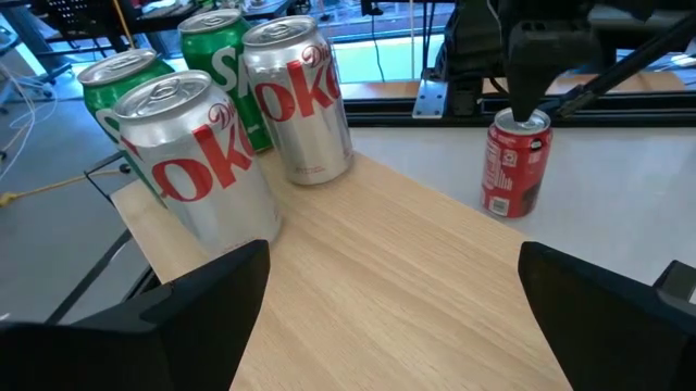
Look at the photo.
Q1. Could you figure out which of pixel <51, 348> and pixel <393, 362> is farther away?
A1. Pixel <393, 362> is further away.

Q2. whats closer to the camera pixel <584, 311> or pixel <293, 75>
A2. Pixel <584, 311> is closer to the camera.

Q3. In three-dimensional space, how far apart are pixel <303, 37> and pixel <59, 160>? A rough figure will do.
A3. 3.09 m

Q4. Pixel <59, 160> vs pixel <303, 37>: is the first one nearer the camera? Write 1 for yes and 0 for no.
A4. 0

